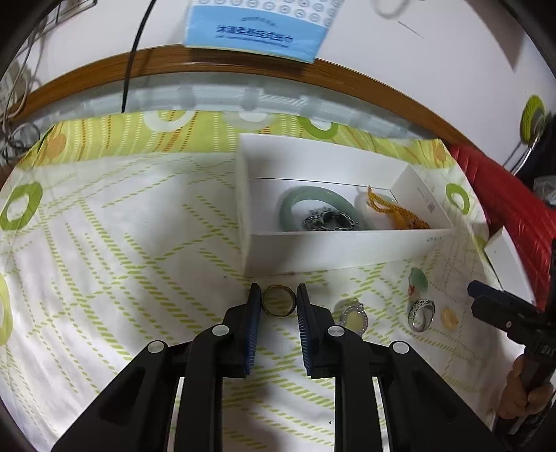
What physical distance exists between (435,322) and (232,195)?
0.209 metres

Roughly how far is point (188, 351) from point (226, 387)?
40 millimetres

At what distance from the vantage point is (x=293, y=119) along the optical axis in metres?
0.237

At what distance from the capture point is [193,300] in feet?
0.375

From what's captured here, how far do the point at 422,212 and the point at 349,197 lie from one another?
82mm

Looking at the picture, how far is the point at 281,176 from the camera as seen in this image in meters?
0.185

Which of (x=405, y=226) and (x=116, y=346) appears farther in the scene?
(x=405, y=226)

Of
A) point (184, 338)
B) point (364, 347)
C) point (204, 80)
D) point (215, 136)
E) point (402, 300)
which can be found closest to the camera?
point (364, 347)

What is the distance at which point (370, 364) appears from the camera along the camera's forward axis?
0.063 metres

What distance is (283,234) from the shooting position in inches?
3.94

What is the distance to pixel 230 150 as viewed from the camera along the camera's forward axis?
0.202 meters

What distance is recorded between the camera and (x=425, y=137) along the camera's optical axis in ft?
1.076

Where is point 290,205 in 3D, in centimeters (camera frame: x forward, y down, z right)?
(16.9, -2.4, 1.0)

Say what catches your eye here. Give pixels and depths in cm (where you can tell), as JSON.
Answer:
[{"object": "gold ring", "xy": [278, 304]}, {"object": "white box", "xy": [333, 248], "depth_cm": 12.1}, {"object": "green bangle", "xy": [314, 201]}]

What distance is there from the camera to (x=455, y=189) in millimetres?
292

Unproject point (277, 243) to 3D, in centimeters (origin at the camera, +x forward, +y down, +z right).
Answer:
(10.5, 0.3, 0.0)

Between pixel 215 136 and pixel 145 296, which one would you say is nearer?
pixel 145 296
